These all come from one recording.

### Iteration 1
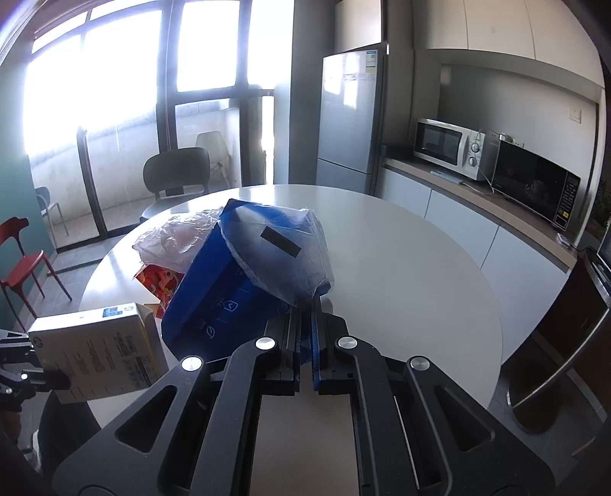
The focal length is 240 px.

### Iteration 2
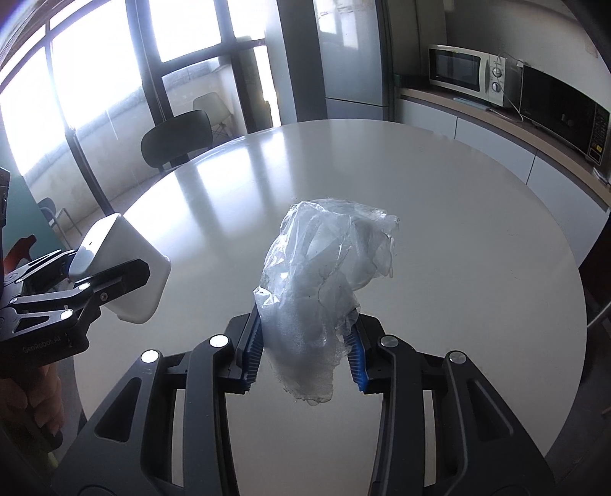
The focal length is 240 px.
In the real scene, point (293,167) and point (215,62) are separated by 187.2 cm, point to point.
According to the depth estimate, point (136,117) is 181.6 cm from the camera.
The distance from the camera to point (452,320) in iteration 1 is 27.7 cm.
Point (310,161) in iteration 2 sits 39.1 cm from the camera.
